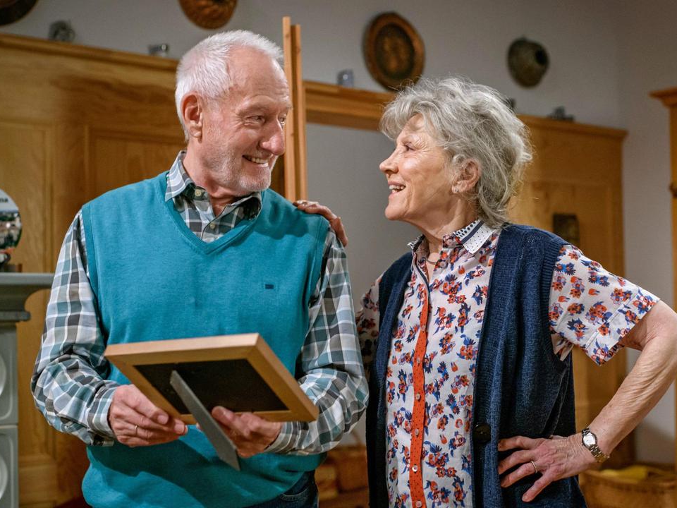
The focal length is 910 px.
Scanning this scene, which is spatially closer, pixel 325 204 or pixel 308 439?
pixel 308 439

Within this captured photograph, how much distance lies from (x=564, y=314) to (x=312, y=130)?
3510 millimetres

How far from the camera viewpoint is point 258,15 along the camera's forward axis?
4.54 meters

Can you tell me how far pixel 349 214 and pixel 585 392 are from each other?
189cm

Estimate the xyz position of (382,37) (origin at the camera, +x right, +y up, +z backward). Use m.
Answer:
(0.25, 1.21, -5.07)

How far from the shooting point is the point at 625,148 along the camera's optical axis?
6.11m

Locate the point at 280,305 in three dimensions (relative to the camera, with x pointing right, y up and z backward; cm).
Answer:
(-10, -9, -162)

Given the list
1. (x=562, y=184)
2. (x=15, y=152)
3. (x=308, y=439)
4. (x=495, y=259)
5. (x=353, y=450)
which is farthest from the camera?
(x=562, y=184)

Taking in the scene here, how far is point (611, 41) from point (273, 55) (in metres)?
5.01

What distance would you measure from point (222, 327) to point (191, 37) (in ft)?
9.93

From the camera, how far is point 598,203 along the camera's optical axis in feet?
19.6

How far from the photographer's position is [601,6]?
619 cm

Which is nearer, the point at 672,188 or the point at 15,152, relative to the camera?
the point at 15,152

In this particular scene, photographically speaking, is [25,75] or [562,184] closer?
[25,75]

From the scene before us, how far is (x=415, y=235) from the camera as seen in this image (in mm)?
5580

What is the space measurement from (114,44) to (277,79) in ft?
8.48

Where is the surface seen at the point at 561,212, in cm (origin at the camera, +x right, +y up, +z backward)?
(142, 27, -577)

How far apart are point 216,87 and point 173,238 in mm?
299

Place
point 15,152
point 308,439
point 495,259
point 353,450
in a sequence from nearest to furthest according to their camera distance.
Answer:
1. point 308,439
2. point 495,259
3. point 15,152
4. point 353,450

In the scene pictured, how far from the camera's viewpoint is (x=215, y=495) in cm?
157

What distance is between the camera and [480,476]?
5.73 feet

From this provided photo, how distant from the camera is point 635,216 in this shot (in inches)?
238

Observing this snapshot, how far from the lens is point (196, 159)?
5.70 ft
